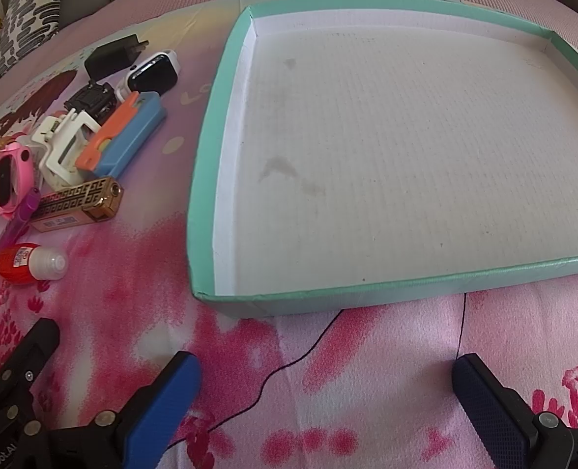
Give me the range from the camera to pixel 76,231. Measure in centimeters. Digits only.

15.2

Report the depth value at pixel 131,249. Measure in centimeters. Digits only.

13.5

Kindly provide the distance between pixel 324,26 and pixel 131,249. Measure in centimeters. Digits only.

21.8

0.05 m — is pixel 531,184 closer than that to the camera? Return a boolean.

False

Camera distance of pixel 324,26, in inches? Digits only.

8.1

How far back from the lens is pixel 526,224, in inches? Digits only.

4.3

